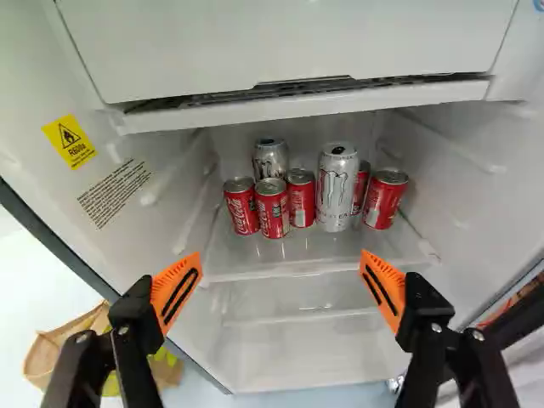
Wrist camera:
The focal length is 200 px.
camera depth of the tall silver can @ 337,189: 0.319 metres
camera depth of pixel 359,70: 0.164 metres
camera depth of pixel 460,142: 0.262 metres
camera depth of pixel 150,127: 0.187 metres
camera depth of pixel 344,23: 0.142 metres
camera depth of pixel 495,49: 0.157 metres
